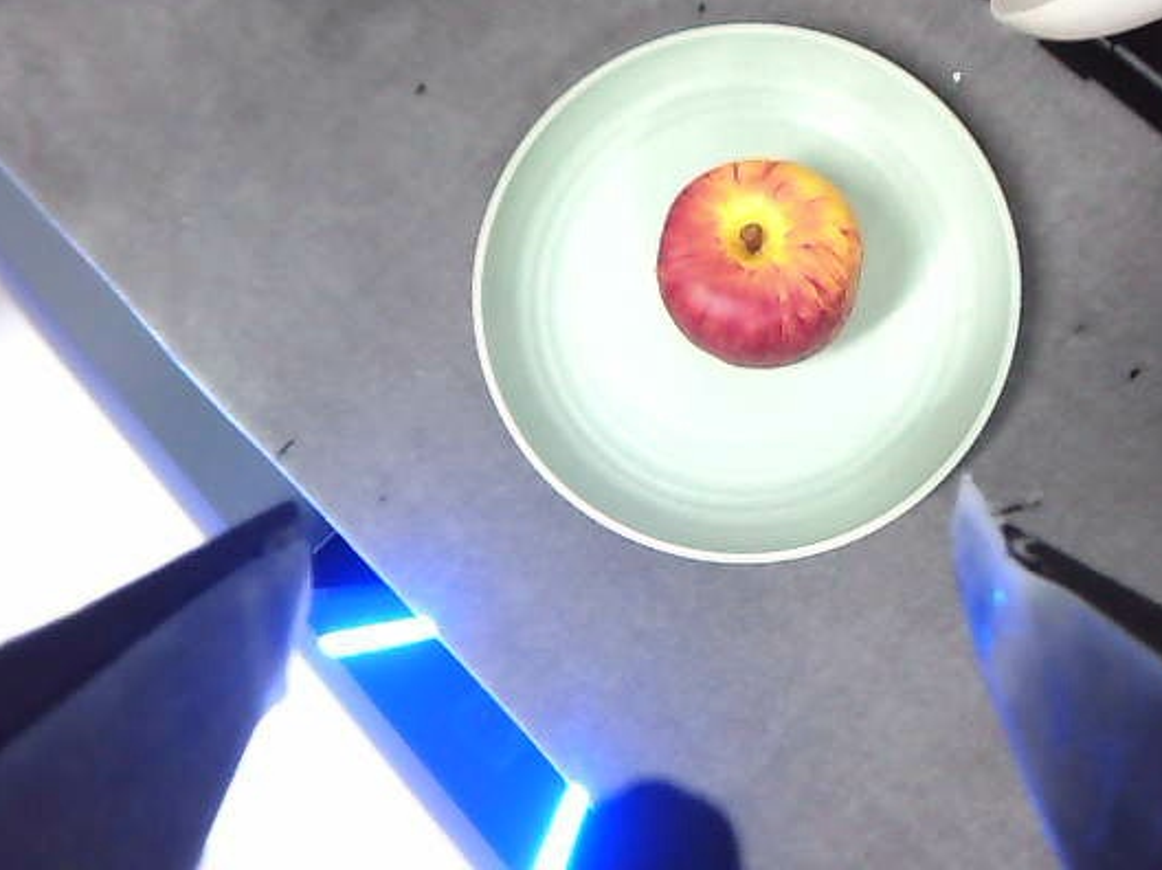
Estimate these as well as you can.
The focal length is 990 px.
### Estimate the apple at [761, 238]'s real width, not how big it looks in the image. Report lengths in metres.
0.066 m.

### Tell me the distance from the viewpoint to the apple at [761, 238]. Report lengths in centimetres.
32.2 cm.

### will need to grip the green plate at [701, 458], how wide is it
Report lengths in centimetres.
19.9 cm.

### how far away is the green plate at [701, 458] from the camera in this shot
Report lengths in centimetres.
37.9 cm.

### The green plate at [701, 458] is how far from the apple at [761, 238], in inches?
3.9 in.

